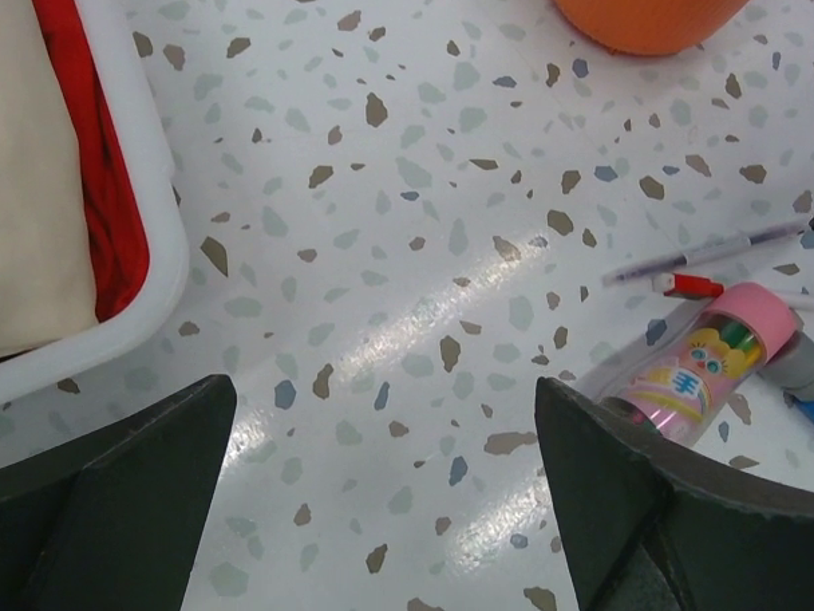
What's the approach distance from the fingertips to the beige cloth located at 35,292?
about 4.6 cm

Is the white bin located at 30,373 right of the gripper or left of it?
left

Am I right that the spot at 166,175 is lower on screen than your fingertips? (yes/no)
no

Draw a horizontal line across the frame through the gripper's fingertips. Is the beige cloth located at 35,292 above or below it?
above

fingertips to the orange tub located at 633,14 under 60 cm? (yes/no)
yes

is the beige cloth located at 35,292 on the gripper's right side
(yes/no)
no

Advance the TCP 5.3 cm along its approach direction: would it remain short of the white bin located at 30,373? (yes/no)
no

